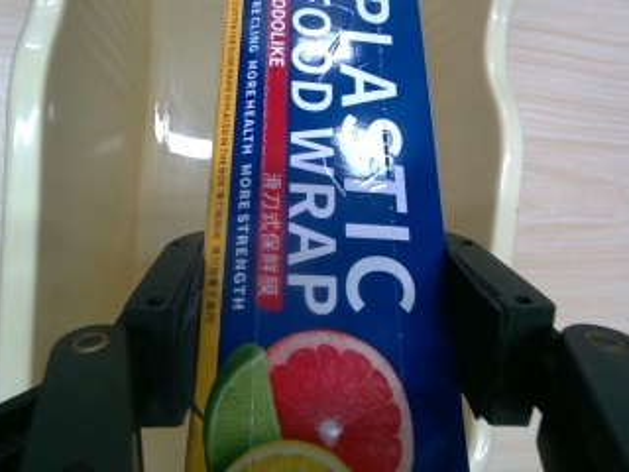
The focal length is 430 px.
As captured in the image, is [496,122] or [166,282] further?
[496,122]

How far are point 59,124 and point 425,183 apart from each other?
0.384 ft

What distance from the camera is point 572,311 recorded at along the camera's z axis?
1.201 ft

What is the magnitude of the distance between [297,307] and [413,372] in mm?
26

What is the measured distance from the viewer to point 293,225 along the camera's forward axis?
3.54 inches

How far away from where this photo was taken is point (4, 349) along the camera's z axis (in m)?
0.122

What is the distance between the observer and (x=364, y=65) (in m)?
0.116

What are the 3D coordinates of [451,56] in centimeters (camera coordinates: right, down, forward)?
(5.9, -7.8, 19.1)

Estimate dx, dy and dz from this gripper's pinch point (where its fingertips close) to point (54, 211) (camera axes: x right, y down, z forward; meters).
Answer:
(-0.085, -0.016, 0.019)

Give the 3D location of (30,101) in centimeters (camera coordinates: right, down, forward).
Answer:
(-8.4, -4.0, 11.8)

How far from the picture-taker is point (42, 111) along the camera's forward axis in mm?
120

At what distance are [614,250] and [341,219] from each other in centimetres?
36.7

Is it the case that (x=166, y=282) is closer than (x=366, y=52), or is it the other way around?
(x=166, y=282)

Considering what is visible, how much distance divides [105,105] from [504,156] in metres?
0.164

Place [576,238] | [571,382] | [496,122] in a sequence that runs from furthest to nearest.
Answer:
[576,238]
[496,122]
[571,382]

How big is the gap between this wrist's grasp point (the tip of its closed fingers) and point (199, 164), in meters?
0.188

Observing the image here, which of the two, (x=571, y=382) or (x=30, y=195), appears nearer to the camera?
(x=571, y=382)

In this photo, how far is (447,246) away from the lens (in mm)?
97

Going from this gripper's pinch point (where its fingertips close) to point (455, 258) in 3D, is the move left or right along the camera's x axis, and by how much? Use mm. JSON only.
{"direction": "right", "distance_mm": 30}

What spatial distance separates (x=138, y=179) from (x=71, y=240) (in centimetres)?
11.6

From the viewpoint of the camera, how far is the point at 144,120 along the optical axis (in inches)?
10.25

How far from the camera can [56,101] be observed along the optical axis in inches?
5.07

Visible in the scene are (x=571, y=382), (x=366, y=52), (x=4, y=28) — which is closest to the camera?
(x=571, y=382)

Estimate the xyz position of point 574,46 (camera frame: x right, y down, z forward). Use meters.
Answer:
(0.197, -0.145, 0.342)

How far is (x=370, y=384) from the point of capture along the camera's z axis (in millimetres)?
82

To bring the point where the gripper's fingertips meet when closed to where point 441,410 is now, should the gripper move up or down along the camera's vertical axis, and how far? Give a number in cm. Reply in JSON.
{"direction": "down", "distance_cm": 2.6}

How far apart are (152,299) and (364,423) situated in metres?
0.045
